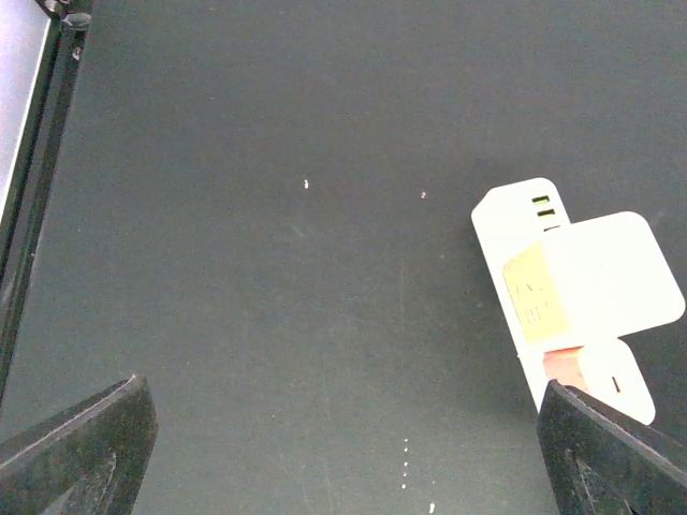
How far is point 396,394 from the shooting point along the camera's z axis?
0.271 m

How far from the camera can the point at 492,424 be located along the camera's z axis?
0.265 metres

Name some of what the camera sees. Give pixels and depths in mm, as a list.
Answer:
- socket [570, 300]: 194 mm
- matte black table [269, 268]: 294 mm

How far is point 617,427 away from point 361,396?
0.691ft

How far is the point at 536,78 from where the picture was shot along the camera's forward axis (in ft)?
1.097

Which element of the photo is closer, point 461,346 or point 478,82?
point 461,346

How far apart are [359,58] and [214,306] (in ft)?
0.742

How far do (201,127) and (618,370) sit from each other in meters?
0.315

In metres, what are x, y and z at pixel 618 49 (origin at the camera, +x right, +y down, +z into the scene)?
(0.227, -0.171, 0.341)

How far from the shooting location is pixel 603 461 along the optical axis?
7.1 cm

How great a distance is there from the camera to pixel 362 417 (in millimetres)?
267

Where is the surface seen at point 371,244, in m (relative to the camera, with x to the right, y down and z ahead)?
(0.021, -0.010, 0.298)

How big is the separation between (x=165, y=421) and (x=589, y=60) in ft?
1.368

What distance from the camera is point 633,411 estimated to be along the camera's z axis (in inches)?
7.80

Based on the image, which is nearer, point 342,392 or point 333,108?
point 342,392

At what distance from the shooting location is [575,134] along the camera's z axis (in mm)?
320

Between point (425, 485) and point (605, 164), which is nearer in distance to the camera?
point (425, 485)

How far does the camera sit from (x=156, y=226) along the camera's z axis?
304 millimetres
